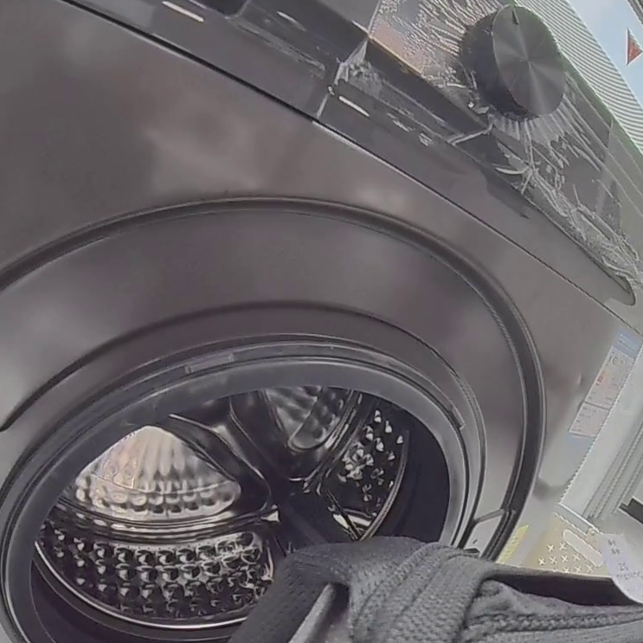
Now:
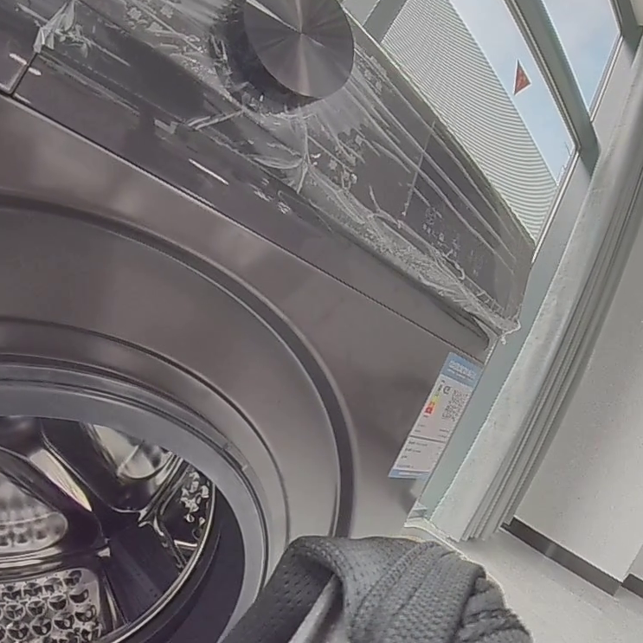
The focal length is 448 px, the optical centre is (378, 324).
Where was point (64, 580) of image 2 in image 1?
[235, 542]
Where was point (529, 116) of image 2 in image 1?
[640, 87]
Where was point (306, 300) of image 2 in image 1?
[522, 284]
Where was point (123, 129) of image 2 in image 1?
[399, 145]
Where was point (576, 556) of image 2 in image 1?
out of view
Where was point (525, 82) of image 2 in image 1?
[636, 52]
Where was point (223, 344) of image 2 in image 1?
[457, 322]
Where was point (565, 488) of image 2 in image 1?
out of view
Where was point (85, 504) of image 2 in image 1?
[258, 473]
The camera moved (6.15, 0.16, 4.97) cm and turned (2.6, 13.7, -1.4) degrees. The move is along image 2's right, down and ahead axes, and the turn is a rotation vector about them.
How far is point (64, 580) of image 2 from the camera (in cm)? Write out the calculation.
Match in image 1: (235, 542)
Lens distortion: too large to triangulate
Depth by eye ≈ 43.0 cm
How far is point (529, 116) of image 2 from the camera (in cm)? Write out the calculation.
Match in image 1: (640, 87)
Lens distortion: too large to triangulate
Depth by eye ≈ 164.1 cm
